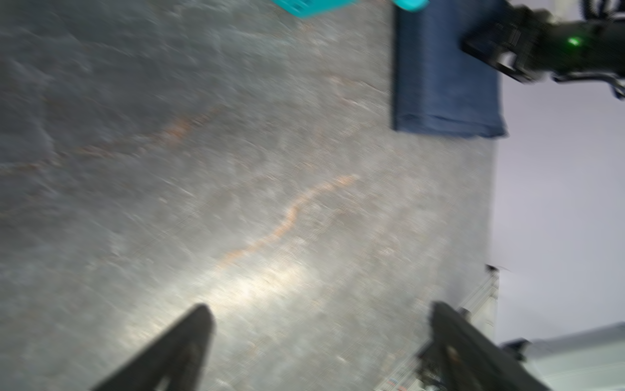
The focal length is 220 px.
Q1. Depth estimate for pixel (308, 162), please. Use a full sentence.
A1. From where the picture was taken, pixel (308, 162) is about 22.5 cm away.

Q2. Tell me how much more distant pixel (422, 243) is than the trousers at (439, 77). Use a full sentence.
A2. Relative to the trousers at (439, 77), pixel (422, 243) is further back by 8.0 cm.

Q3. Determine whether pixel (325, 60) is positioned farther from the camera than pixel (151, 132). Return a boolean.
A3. true

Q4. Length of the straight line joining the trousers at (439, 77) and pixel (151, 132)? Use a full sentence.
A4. The distance separating the trousers at (439, 77) and pixel (151, 132) is roughly 33.3 cm.

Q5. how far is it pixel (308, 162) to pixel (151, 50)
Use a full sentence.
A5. In the real scene, pixel (308, 162) and pixel (151, 50) are separated by 14.2 cm, point to point.

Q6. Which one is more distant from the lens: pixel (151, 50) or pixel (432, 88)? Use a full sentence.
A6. Of pixel (151, 50) and pixel (432, 88), the one farther from the camera is pixel (432, 88).

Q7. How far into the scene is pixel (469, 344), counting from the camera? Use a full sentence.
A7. Relative to the camera, pixel (469, 344) sits at a depth of 7.1 cm.

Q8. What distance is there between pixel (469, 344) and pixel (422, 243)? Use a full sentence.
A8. Pixel (469, 344) and pixel (422, 243) sit about 33.4 cm from each other.

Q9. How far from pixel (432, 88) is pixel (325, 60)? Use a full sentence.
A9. Pixel (432, 88) lies at a distance from pixel (325, 60) of about 15.3 cm.

